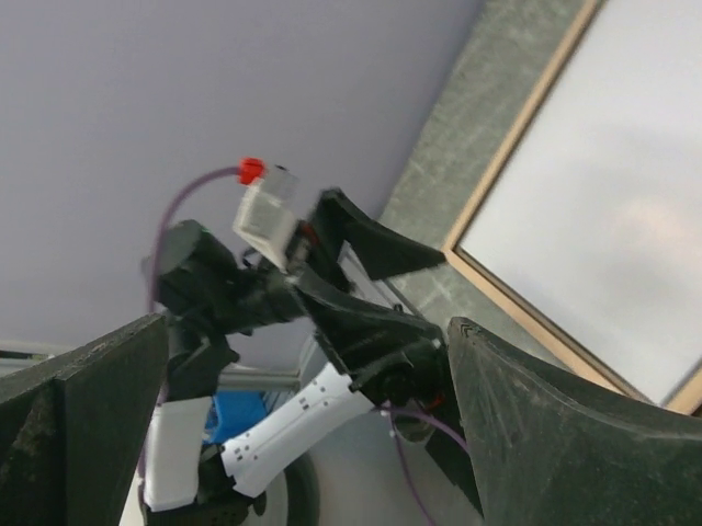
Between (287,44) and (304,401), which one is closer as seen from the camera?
(304,401)

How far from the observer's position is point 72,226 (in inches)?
25.27

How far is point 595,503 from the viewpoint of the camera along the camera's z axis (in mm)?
68

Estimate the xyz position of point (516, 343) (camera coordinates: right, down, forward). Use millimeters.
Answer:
(198, 97, 585)

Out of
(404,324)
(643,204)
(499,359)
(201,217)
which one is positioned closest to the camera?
(499,359)

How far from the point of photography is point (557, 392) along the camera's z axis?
3.35 inches

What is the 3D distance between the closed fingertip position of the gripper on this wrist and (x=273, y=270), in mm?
266

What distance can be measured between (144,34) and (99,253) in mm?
312

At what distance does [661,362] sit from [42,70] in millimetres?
736

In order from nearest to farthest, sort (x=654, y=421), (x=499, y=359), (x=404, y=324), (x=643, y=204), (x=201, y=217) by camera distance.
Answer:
1. (x=654, y=421)
2. (x=499, y=359)
3. (x=404, y=324)
4. (x=643, y=204)
5. (x=201, y=217)

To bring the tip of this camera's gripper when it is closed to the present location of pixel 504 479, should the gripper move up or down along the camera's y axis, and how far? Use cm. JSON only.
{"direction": "down", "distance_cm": 2.8}

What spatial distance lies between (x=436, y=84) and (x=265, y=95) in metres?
0.283

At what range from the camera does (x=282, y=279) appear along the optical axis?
40.0cm

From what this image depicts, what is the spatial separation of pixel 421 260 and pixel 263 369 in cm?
58.7

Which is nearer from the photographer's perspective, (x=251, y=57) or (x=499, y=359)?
(x=499, y=359)

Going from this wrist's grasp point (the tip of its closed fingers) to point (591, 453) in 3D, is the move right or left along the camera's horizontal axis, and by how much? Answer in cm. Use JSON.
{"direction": "right", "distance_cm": 4.8}

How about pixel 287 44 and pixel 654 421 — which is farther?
pixel 287 44

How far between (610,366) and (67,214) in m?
0.689

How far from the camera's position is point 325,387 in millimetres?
579

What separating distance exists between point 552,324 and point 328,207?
29.8 centimetres

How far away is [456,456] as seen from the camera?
62.0 centimetres

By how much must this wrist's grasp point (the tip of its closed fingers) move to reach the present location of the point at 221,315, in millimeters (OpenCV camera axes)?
(-102, 28, 268)

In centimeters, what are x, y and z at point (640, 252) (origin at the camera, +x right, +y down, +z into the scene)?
(29.0, -1.1, 49.2)

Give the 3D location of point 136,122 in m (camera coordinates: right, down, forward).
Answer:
(-0.284, -0.186, 0.610)

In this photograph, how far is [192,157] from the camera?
66.5 cm

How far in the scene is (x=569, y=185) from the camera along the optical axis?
563 millimetres

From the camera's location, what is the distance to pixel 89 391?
9.5cm
